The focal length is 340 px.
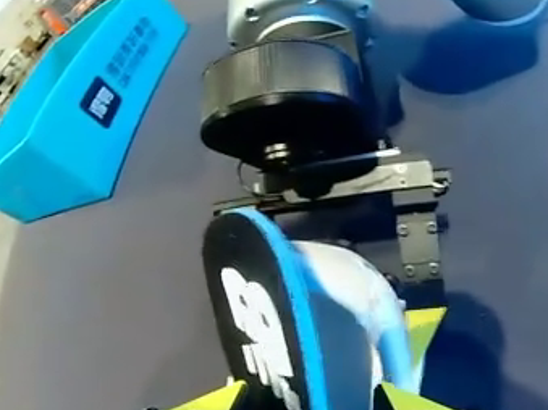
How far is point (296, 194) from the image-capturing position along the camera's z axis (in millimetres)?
174

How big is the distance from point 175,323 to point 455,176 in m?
0.255

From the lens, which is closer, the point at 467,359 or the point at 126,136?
the point at 467,359

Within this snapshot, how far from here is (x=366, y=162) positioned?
0.160m

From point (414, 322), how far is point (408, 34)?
31.8 cm

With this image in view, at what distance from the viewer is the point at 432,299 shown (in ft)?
0.485

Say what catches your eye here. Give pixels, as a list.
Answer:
- blue insole [277, 376]

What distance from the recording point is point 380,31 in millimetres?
345

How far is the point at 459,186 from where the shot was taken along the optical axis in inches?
8.82

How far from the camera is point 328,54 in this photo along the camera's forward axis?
11.8 cm

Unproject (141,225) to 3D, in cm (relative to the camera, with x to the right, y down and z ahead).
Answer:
(-14.2, 1.8, 34.7)

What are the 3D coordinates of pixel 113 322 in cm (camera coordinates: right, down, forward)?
(-16.5, 11.1, 30.4)

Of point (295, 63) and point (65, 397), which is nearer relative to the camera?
point (295, 63)

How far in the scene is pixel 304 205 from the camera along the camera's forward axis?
18.1 cm

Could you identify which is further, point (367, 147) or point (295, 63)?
point (367, 147)

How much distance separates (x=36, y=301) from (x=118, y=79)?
1.072ft

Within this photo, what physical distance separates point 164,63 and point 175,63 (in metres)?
0.019

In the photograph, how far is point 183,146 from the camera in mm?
379
